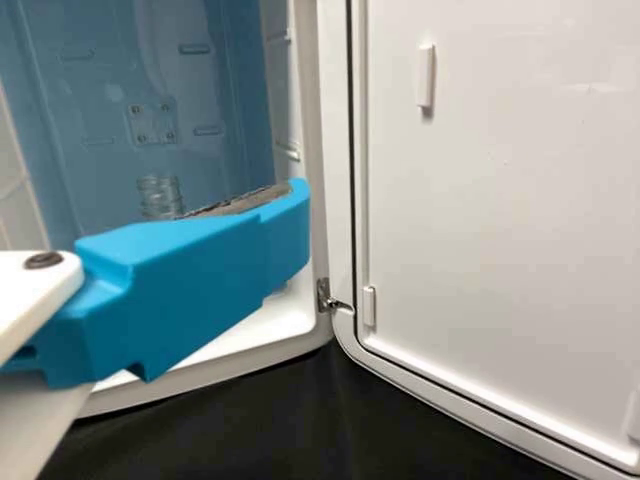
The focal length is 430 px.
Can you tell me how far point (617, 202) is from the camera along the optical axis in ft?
0.697

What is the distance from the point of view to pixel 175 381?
14.56 inches

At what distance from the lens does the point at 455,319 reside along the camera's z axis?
30.1 cm

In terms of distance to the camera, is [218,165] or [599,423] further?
[218,165]

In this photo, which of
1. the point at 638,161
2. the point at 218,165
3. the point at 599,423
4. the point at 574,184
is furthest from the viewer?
the point at 218,165

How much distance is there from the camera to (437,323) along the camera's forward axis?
0.313 meters

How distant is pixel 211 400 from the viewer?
0.369 metres

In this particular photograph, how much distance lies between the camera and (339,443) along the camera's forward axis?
1.036 ft

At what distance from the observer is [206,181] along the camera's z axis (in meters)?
0.514

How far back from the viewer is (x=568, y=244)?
0.769 feet

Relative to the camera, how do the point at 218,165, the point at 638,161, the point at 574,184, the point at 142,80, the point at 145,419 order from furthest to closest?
the point at 218,165, the point at 142,80, the point at 145,419, the point at 574,184, the point at 638,161

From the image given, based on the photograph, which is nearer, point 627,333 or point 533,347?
point 627,333

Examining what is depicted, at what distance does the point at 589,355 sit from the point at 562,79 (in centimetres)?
14.9

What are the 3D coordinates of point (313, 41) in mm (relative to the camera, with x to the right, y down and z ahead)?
(-2, -144, 315)

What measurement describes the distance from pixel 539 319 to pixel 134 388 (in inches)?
12.06

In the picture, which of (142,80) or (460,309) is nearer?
(460,309)

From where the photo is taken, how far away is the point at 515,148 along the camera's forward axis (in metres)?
0.239

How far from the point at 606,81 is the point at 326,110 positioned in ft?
0.580

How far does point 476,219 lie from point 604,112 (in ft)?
0.283

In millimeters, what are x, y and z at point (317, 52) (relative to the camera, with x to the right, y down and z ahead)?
(1, -137, 318)

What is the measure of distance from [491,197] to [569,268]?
5.6 cm

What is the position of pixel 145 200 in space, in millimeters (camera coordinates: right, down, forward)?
(-150, -36, 386)

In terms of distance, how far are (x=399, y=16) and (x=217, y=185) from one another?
312 millimetres
